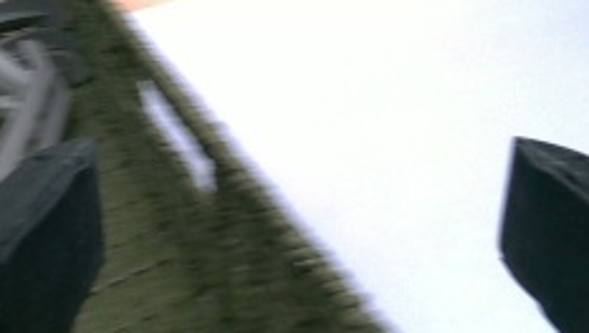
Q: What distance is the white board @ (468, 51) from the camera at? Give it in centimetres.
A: Roughly 44.9 centimetres.
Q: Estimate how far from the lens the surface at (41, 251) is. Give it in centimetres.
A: Roughly 7.0 centimetres.
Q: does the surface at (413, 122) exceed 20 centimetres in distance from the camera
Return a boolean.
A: True
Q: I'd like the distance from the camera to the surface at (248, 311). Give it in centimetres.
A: Roughly 20.4 centimetres.
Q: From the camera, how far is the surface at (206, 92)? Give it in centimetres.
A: Roughly 38.7 centimetres.
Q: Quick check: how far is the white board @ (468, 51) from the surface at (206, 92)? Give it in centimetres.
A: Roughly 21.6 centimetres.
